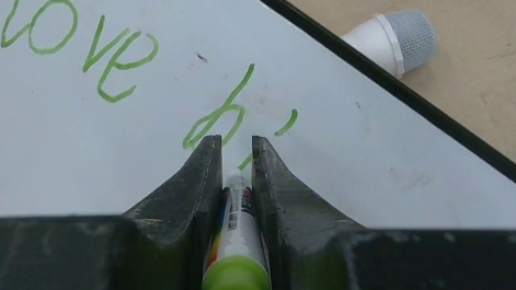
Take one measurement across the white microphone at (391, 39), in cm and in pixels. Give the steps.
Actual span ≈ 4.5 cm
Edges: (376, 15), (410, 69)
Span in pixels = √((410 - 376)² + (69 - 15)²) = 64 px
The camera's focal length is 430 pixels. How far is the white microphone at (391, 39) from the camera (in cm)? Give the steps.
Distance = focal length · actual span / span in pixels = 430 · 4.5 / 64 = 30.2 cm
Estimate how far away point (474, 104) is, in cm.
32.0
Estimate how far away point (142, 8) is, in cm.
18.5
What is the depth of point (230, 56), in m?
0.180
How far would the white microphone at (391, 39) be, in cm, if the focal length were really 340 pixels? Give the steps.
Distance = focal length · actual span / span in pixels = 340 · 4.5 / 64 = 23.9 cm
